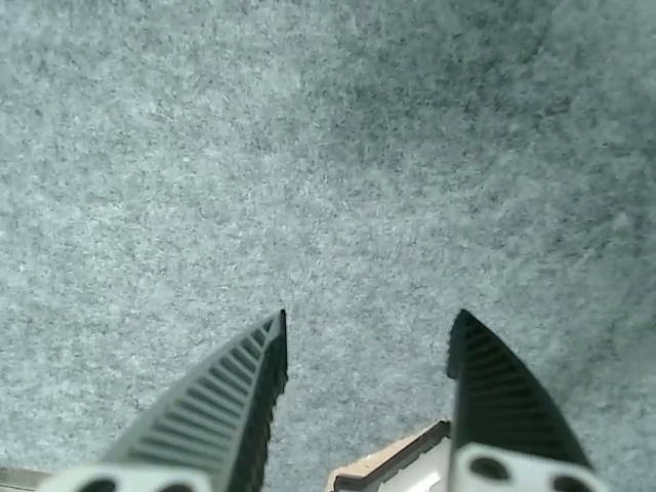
**camera to the point at [167, 356] distance pls
[A] 0.219m [B] 0.469m**
[A] 0.219m

**From the camera, how far is the point at [406, 380]?
[A] 0.228m [B] 0.345m**
[A] 0.228m

**Please report the distance between the lens and the point at [146, 376].
[A] 0.479m [B] 0.224m [C] 0.105m**
[B] 0.224m

**Quick one: depth of the point at [122, 363]?
[A] 0.220m [B] 0.100m**
[A] 0.220m

**What distance separates the point at [479, 185] from the camera?
[A] 0.312m [B] 0.191m**
[B] 0.191m

**Between the point at [406, 380] and the point at [146, 376], what's the distance?
[A] 0.238m [B] 0.448m [C] 0.127m [D] 0.842m**
[C] 0.127m

**Give me the depth of the point at [494, 349].
[A] 0.165m [B] 0.109m**
[B] 0.109m

